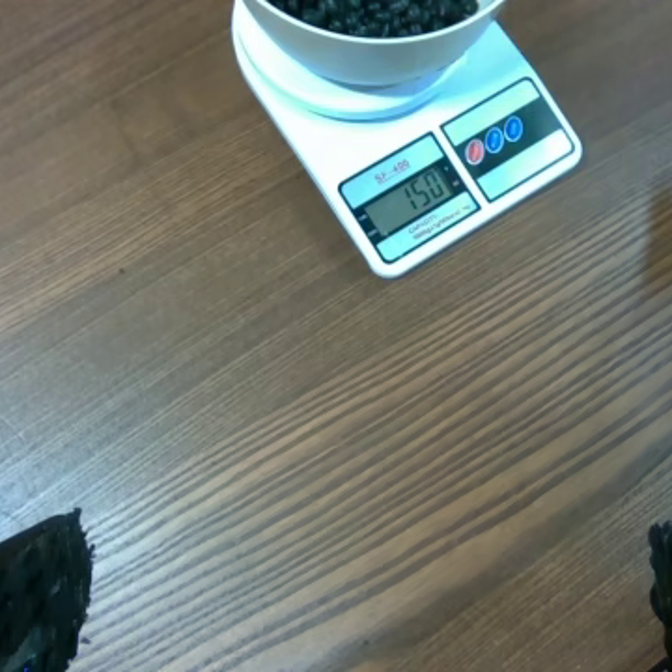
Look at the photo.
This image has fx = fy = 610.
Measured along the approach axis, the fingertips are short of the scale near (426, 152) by 29.5 centimeters.
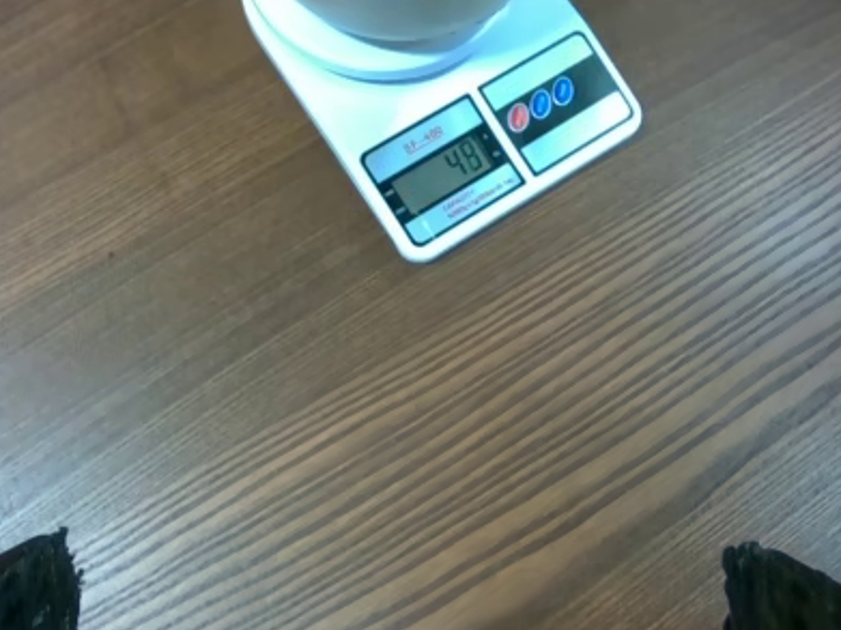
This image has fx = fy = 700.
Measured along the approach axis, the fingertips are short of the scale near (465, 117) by 29.7 centimeters.
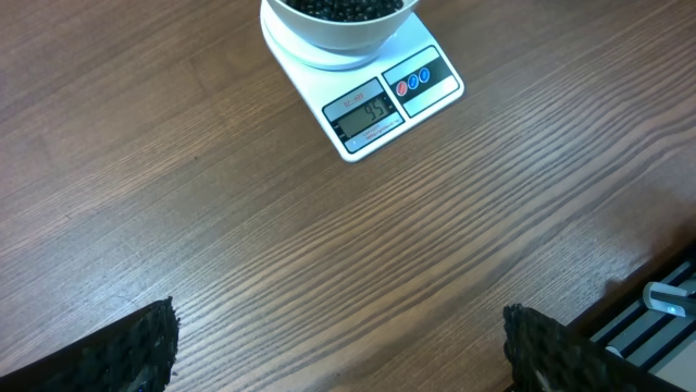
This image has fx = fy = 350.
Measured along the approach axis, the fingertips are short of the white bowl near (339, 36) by 25.2 centimeters.
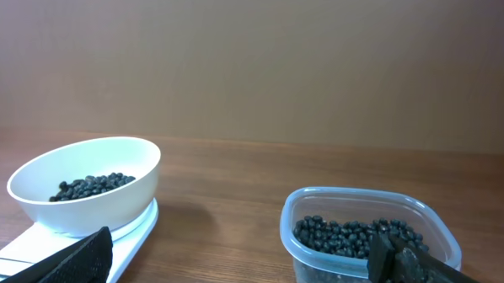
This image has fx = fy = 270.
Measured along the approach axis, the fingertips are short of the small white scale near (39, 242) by 17.2 centimeters.
